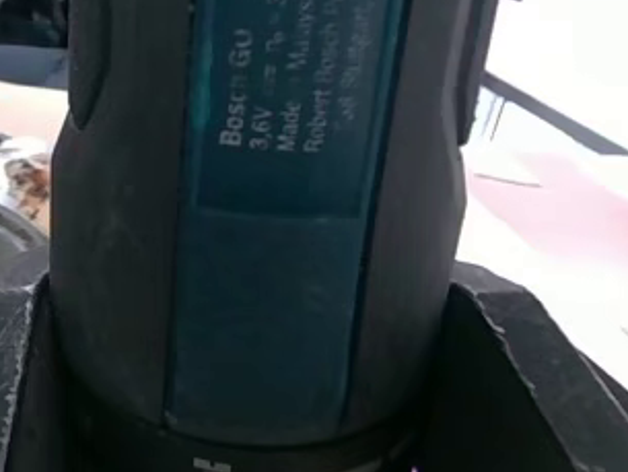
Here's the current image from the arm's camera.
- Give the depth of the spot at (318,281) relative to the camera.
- It's 66 mm away.
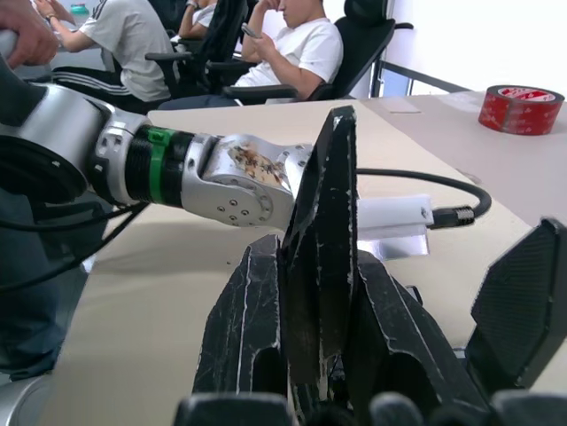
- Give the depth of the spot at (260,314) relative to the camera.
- It's 61 mm away.
